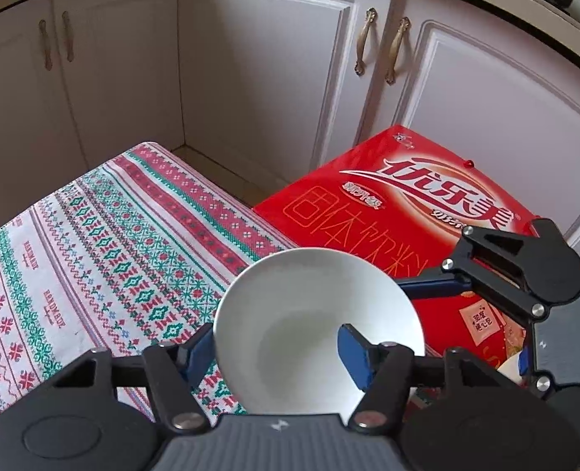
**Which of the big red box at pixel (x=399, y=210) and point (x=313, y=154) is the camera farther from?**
Point (x=313, y=154) is more distant.

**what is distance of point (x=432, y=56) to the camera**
Point (x=432, y=56) sits about 439 millimetres away.

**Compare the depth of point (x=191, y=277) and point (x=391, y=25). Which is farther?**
Point (x=391, y=25), it's more distant.

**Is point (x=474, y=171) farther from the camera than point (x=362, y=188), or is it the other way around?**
Point (x=474, y=171), by depth.

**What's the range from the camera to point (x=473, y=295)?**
It's roughly 255 millimetres from the lens.

